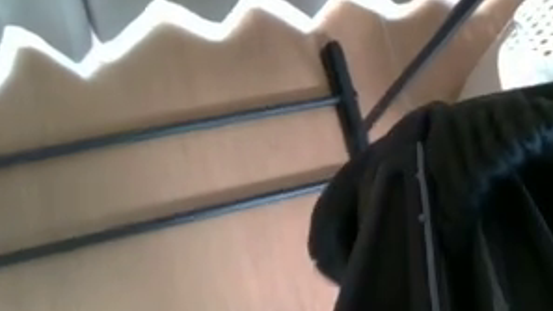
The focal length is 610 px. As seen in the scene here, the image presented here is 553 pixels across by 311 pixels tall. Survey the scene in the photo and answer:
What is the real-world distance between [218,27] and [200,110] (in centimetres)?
15.8

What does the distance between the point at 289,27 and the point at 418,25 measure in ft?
0.918

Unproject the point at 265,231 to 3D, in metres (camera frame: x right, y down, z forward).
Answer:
(-0.016, 0.137, 1.106)

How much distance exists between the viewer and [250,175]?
44.45 inches

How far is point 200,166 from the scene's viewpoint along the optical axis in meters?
1.123

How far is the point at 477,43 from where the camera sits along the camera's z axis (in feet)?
4.212

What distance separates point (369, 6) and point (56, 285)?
2.522 feet

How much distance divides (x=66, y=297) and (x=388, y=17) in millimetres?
798

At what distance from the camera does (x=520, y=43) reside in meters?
1.141

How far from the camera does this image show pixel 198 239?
3.568 feet

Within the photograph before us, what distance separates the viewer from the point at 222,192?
3.662 feet

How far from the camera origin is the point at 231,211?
1.094 metres

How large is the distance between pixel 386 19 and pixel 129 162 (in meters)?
0.582

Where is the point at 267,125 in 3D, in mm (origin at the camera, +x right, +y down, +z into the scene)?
(-12, -54, 1163)

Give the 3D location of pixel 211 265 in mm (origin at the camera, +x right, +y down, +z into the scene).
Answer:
(-108, 191, 1082)

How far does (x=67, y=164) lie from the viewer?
3.598 ft

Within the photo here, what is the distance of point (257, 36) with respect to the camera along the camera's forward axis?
3.951ft

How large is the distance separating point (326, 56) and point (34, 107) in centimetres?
51.6
